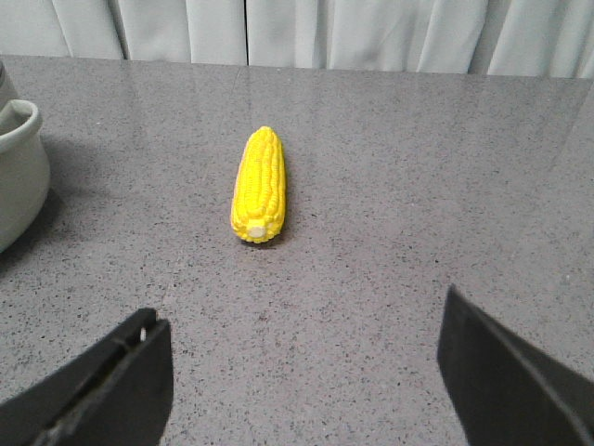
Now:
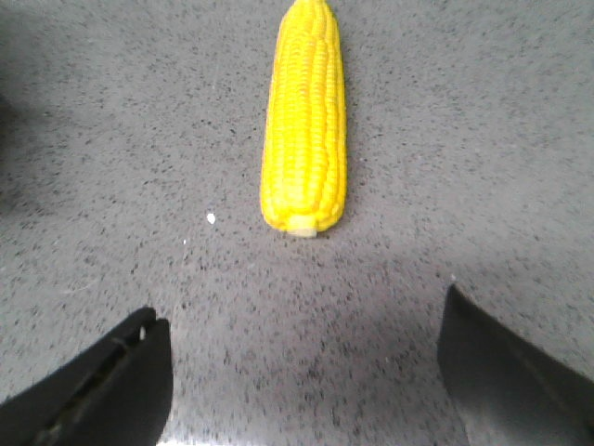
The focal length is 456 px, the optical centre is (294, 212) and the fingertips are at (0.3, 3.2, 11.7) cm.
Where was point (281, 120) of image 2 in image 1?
[244, 174]
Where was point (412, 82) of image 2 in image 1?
[329, 175]
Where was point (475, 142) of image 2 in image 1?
[369, 202]
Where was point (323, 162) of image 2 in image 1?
[269, 190]
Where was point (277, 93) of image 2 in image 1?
[243, 165]
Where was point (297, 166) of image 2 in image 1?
[252, 191]
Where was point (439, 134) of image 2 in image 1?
[346, 199]
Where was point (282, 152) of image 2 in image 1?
[244, 187]
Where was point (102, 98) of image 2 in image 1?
[131, 184]
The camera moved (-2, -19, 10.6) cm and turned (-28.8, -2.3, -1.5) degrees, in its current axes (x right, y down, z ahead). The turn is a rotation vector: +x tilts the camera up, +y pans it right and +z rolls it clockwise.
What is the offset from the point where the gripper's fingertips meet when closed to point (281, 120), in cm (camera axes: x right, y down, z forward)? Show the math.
In image 1: (244, 174)
Lens distortion: small
Without the rotation = (244, 174) rotated by (28.8, 2.3, 1.5) degrees = (260, -91)
Parallax in y = -91 - 120 = -211 px
Pixels from centre = -91 - 212 = -303 px
Depth = (focal length · move down - pixels from centre · move ahead) / parallax = (456 · (-19) - (-303) · 10.6) / (-211) = (-8664 - (-3211.8)) / (-211) = -5452.2 / (-211) = 25.8 cm
Right of the camera = (x - centre x) · depth / focal length = (281 - 294) · 25.8 / 456 = -0.7 cm
Down from the camera = (y - centre y) · depth / focal length = (120 - 212) · 25.8 / 456 = -5.2 cm
Offset = (right, down, depth) - fingertips = (-0.7, -5.2, 25.8) - (0.3, 3.2, 11.7) = (-1.0, -8.4, 14.1) cm
Between the fingers? no
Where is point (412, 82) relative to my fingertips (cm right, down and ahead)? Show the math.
In image 1: (329, 175)
Lens distortion: small
Without the rotation = (329, 175) rotated by (28.8, 2.3, 1.5) degrees = (361, -88)
Parallax in y = -88 - 82 = -170 px
Pixels from centre = -88 - 212 = -300 px
Depth = (focal length · move down - pixels from centre · move ahead) / parallax = (456 · (-19) - (-300) · 10.6) / (-170) = (-8664 - (-3180)) / (-170) = -5484 / (-170) = 32.3 cm
Right of the camera = (x - centre x) · depth / focal length = (412 - 294) · 32.3 / 456 = 8.4 cm
Down from the camera = (y - centre y) · depth / focal length = (82 - 212) · 32.3 / 456 = -9.2 cm
Offset = (right, down, depth) - fingertips = (8.4, -9.2, 32.3) - (0.3, 3.2, 11.7) = (8.1, -12.4, 20.6) cm
Between the fingers? no
